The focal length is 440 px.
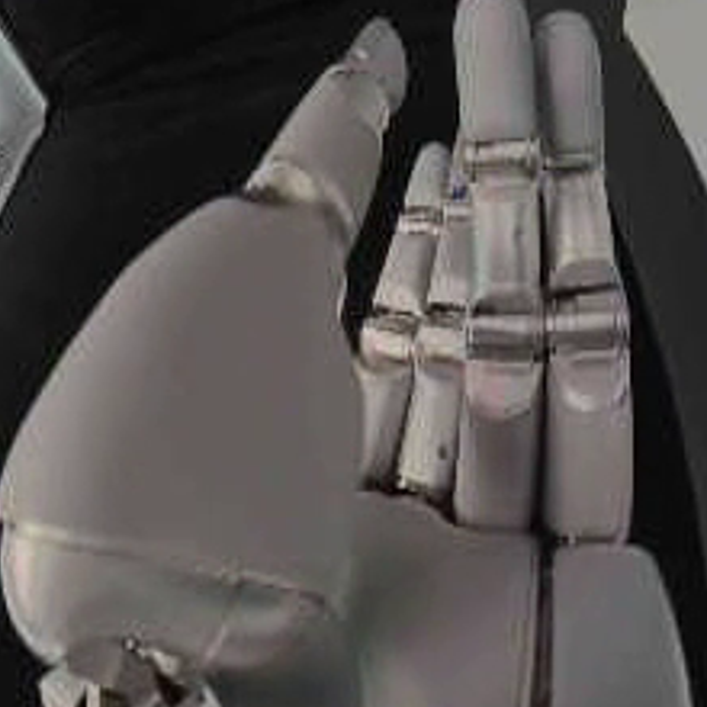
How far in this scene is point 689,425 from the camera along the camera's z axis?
0.997ft

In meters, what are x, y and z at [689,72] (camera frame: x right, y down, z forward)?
(0.235, -0.137, 0.224)

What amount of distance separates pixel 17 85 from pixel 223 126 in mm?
1127

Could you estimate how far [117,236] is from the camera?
109.0cm

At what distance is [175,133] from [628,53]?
1.20 meters

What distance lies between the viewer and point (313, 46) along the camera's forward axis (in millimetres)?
1113

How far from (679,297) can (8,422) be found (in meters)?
1.41

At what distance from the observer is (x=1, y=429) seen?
1004 mm

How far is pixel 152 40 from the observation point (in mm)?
1272

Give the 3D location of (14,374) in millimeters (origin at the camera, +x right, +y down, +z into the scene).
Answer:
(-977, 95, 1049)

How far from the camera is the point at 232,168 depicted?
3.427 feet

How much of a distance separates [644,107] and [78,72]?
190.8 cm

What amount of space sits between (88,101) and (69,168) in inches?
12.02

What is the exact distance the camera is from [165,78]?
128.2 centimetres

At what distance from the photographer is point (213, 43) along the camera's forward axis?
1252mm

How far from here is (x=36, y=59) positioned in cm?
135.5

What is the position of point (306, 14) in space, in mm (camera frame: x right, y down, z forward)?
(-133, -831, 1167)
